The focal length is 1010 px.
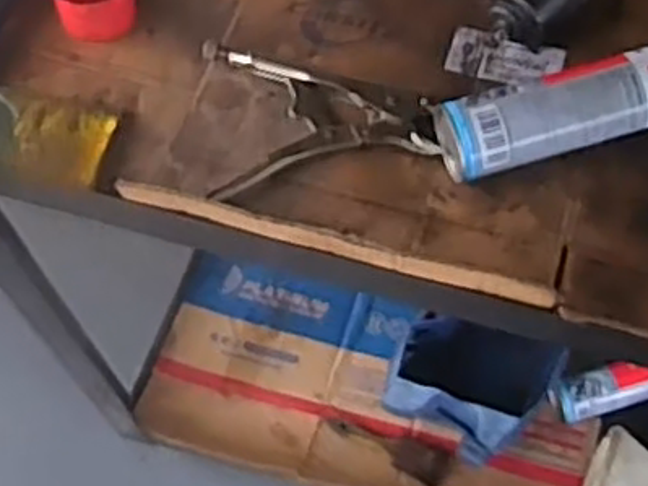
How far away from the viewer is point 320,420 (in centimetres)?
152.0

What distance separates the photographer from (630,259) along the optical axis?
77.5 centimetres

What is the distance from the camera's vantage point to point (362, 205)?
81.4 cm

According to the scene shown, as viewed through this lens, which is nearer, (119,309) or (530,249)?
(530,249)

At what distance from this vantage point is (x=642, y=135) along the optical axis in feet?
2.653

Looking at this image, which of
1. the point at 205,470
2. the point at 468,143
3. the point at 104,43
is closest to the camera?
the point at 468,143

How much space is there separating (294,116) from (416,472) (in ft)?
2.671

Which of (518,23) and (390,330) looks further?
(390,330)

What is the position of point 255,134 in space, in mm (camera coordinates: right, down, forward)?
(-56, -91, 849)

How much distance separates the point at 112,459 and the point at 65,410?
10.4 centimetres

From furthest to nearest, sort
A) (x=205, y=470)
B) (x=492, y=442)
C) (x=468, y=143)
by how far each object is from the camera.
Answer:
1. (x=205, y=470)
2. (x=492, y=442)
3. (x=468, y=143)

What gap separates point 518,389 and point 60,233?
0.686m

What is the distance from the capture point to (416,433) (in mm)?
1487

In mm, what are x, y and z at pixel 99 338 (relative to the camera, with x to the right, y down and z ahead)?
(-312, 133, 1499)

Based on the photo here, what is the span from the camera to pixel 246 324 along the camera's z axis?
5.209 feet

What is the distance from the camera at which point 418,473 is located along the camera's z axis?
1.505m

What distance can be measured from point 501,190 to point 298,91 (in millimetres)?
192

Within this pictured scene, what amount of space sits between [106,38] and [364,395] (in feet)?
2.626

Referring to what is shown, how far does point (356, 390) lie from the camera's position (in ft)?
5.046

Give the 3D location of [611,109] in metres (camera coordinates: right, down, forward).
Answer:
(0.226, -0.104, 0.772)

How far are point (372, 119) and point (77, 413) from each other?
3.063 ft

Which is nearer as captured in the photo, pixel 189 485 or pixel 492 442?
pixel 492 442

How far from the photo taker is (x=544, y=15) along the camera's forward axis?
2.711 feet
